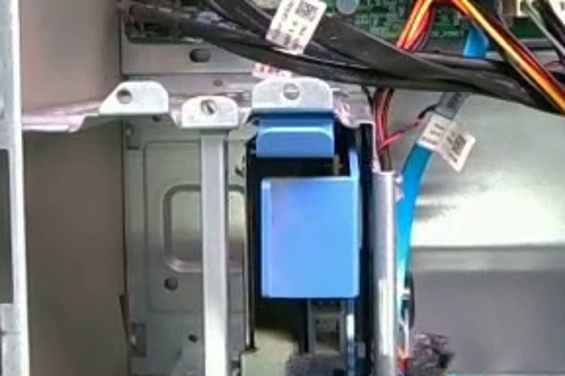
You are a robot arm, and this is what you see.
Input: How much distance separates the camera from the blue block at [311, 214]? (Unit: cm)
Output: Looks like 16.7 centimetres.
Input: Find the true width of the blue block at [311, 214]. (Unit: cm)
Output: It measures about 2.1 centimetres.
